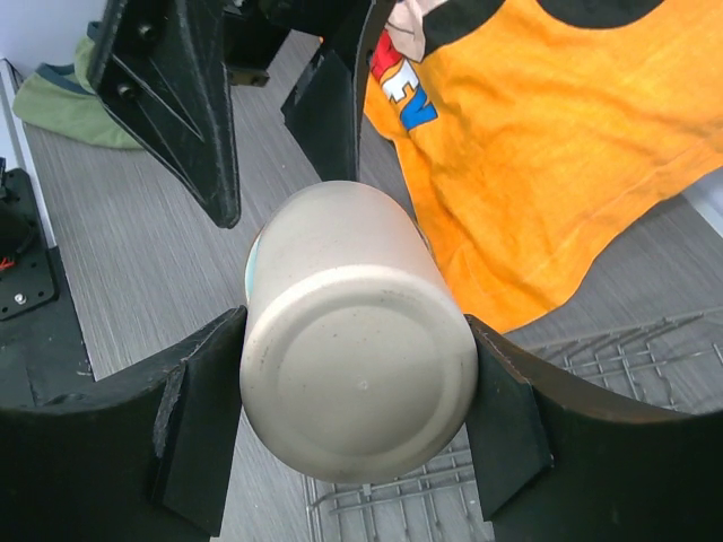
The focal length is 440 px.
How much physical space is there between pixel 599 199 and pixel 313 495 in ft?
1.302

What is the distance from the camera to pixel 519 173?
433 millimetres

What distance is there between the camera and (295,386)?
0.109 metres

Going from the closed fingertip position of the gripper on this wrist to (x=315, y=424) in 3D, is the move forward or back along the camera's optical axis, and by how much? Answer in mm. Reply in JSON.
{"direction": "back", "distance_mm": 37}

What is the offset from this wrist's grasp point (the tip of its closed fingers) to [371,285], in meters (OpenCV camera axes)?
(0.005, -0.015, -0.045)

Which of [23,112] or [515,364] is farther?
[23,112]

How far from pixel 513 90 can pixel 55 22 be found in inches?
25.64

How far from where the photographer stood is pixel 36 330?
1.590 ft

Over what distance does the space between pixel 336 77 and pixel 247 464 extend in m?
0.365

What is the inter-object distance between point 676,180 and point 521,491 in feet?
1.507

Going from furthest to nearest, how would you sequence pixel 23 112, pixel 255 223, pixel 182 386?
pixel 23 112 → pixel 255 223 → pixel 182 386

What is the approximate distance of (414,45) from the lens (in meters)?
0.508

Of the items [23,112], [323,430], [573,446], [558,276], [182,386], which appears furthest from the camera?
[23,112]

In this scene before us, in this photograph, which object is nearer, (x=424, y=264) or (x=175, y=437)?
(x=175, y=437)

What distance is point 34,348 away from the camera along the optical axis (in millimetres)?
477

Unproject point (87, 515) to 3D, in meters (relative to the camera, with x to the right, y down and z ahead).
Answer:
(-0.041, 0.037, 0.066)

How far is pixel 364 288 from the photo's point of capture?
10.4 centimetres

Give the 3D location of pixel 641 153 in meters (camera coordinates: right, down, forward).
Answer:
(0.260, -0.110, 0.409)

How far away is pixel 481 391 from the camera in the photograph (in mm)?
121

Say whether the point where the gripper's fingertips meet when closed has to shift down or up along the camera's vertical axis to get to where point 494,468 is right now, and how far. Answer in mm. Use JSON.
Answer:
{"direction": "down", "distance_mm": 31}

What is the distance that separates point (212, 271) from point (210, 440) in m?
0.426

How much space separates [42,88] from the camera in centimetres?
58.6

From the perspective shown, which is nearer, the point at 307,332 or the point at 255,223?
the point at 307,332

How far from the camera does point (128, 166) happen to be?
56.9 cm

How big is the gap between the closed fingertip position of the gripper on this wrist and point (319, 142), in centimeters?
14.3

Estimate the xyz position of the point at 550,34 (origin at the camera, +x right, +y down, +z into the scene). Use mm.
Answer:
(174, -219, 405)

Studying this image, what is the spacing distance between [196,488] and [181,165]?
0.140 m
